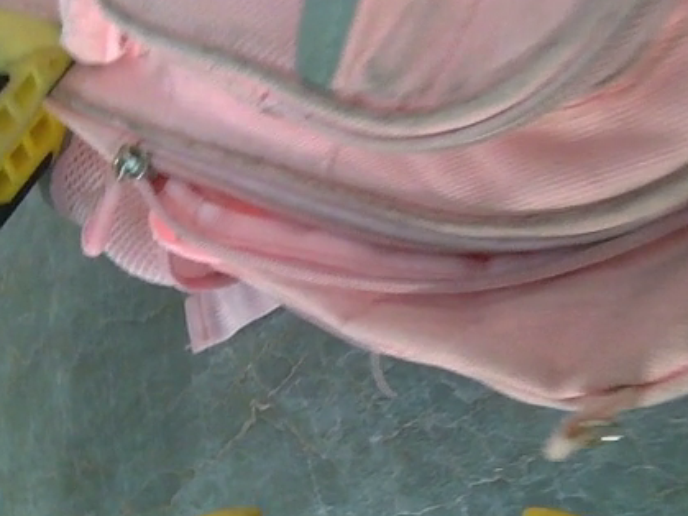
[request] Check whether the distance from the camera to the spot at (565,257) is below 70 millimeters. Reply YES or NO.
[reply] NO.
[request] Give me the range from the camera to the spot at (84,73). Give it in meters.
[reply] 0.216 meters.
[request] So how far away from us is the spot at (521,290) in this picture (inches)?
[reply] 5.7 inches.
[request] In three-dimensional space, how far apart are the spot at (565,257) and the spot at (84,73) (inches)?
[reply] 6.5 inches.
